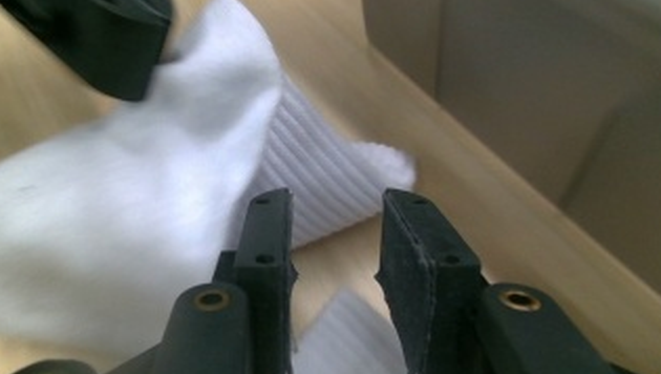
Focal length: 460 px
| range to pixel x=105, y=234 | 10.7 cm |
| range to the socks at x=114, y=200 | 10.7 cm |
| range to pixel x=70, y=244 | 10.9 cm |
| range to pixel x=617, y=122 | 10.8 cm |
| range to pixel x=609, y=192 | 12.2 cm |
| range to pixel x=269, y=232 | 8.2 cm |
